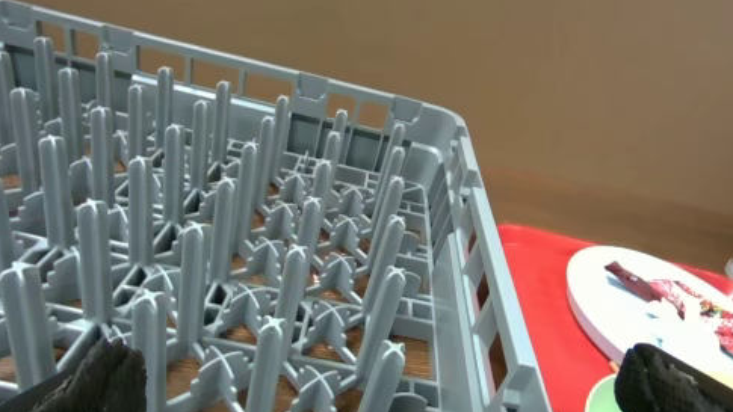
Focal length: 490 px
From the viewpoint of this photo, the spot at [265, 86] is 49.4 cm away.
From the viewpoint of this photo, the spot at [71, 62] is 47.2 cm away.
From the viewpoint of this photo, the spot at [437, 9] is 55.3 cm away.
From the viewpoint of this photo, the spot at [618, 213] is 60.8 cm away.
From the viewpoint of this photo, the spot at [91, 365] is 8.2 cm away.
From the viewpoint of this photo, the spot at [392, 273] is 25.5 cm away.
